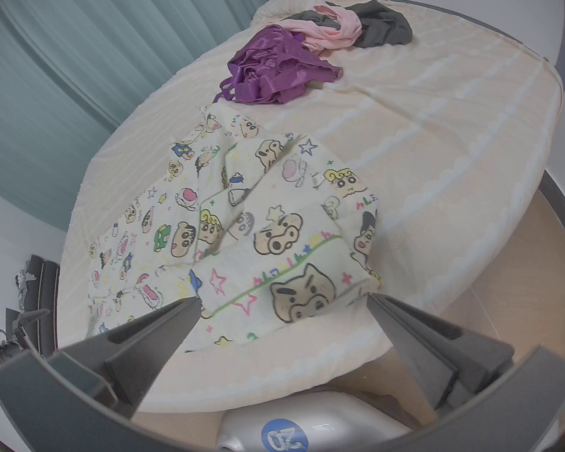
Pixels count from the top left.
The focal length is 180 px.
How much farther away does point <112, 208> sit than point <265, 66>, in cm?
13.7 cm
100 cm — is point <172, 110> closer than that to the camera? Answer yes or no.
Yes
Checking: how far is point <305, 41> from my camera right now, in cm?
27.3 cm
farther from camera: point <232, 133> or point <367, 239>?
Point <232, 133>
